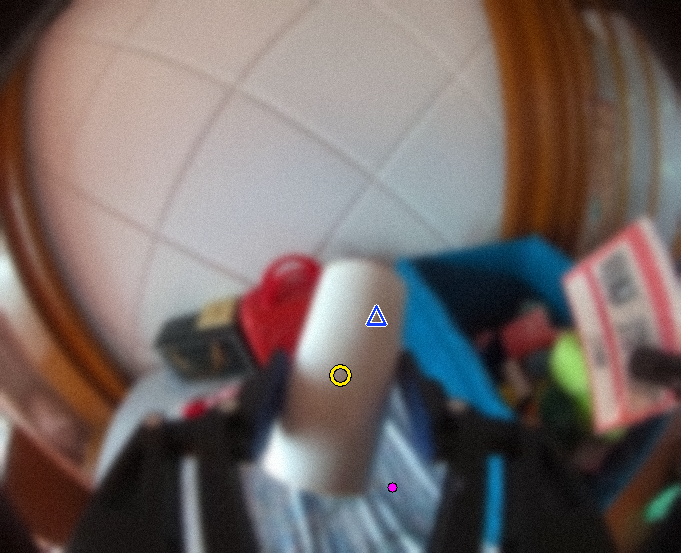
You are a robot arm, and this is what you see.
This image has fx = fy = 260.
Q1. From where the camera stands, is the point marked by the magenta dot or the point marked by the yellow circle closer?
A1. The point marked by the yellow circle is nearer.

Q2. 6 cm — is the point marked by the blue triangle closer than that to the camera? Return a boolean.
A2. false

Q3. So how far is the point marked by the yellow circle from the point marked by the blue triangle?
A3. It comes to 3 cm.

